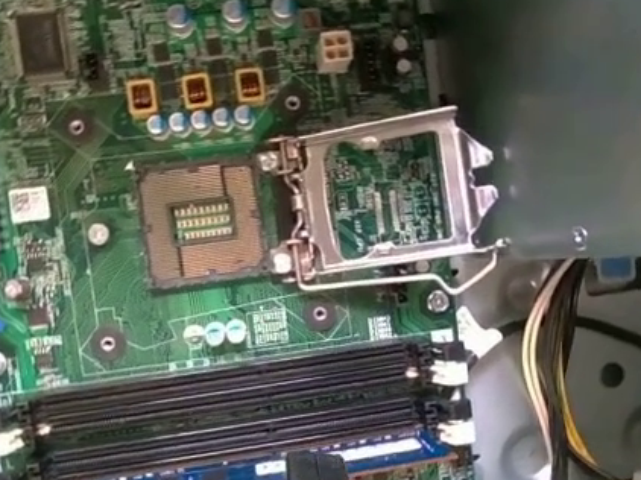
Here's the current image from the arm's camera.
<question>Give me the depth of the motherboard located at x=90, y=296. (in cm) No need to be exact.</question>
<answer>20 cm.</answer>
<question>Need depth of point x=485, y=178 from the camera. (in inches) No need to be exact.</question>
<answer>8 in.</answer>
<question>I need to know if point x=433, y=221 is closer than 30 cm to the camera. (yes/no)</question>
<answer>Yes.</answer>
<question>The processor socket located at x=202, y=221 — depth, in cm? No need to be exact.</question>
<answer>21 cm.</answer>
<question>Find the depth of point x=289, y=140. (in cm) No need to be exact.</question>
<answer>21 cm.</answer>
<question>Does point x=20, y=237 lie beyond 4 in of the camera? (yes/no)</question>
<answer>Yes.</answer>
